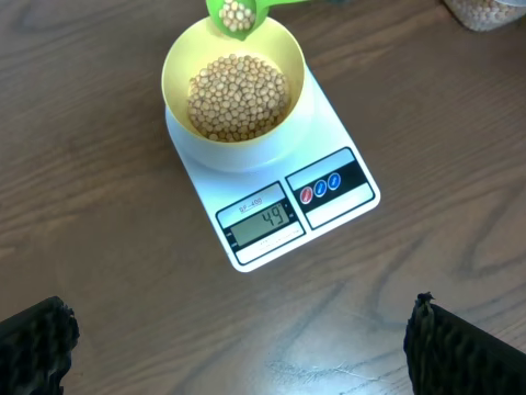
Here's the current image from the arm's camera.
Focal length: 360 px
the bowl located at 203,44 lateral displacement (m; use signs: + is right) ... -0.036
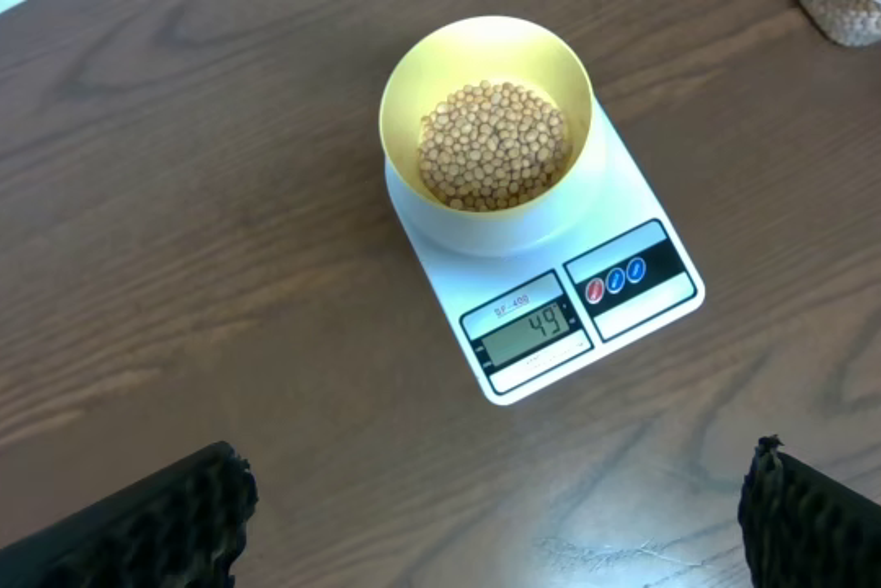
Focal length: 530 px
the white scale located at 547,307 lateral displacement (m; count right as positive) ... 0.029
